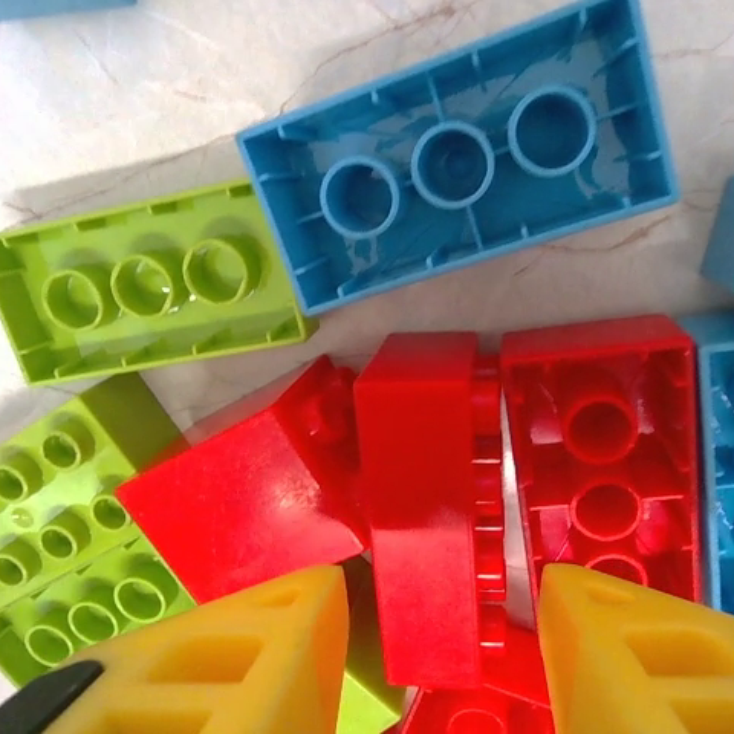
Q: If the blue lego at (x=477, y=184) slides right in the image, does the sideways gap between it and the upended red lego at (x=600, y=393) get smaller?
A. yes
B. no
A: A. yes
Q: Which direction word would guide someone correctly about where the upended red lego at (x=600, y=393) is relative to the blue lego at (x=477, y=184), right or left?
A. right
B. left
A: A. right
